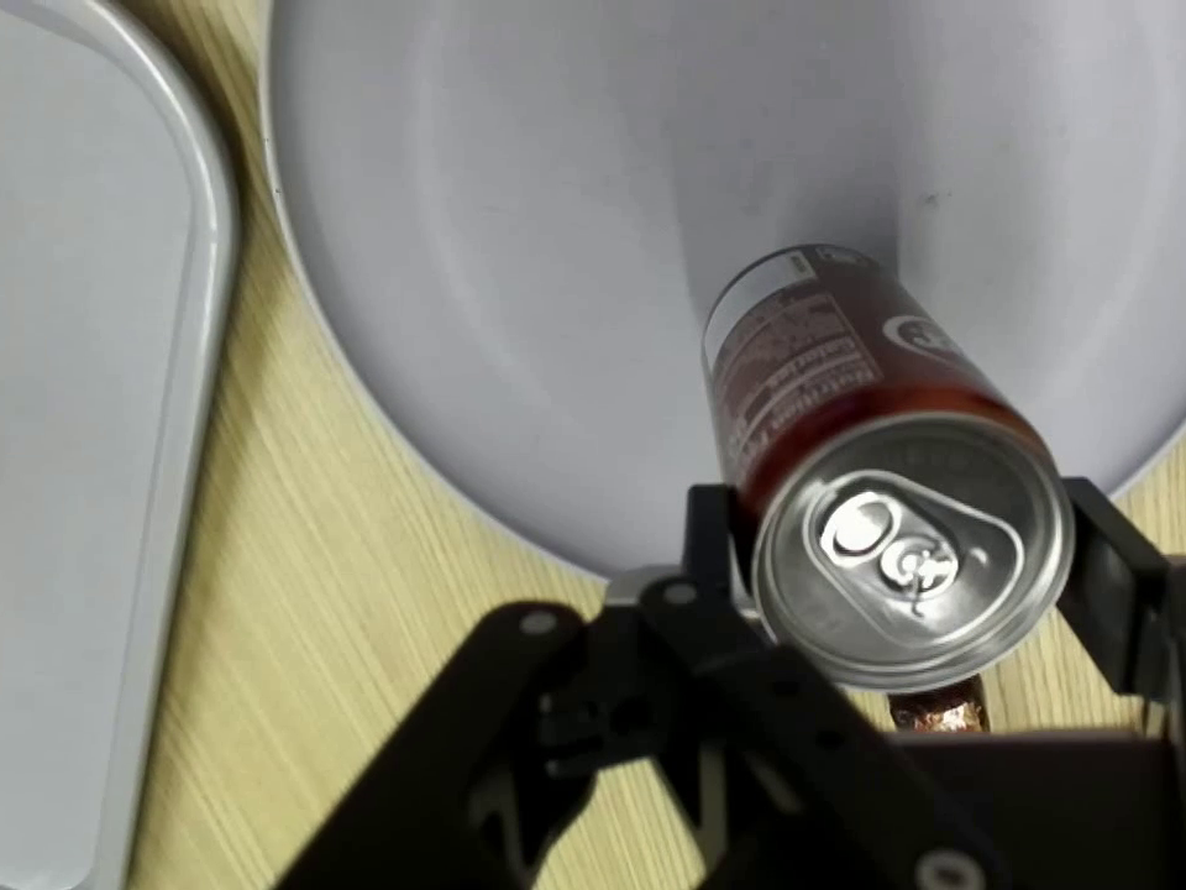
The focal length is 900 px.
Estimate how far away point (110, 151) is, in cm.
25.5
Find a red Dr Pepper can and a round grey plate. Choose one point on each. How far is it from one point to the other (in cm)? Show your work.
Red Dr Pepper can: pixel (906, 514), depth ≈ 14.4 cm
Round grey plate: pixel (549, 156), depth ≈ 24.5 cm
Difference across the image ≈ 11.7 cm
Depth difference = 24.5 - 14.4 = 10.1 cm
Distance = sqrt(difference across the image^2 + depth difference^2) = sqrt(11.7^2 + 10.1^2) = 15.5 cm
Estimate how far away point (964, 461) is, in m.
0.141
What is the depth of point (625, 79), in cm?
23.5
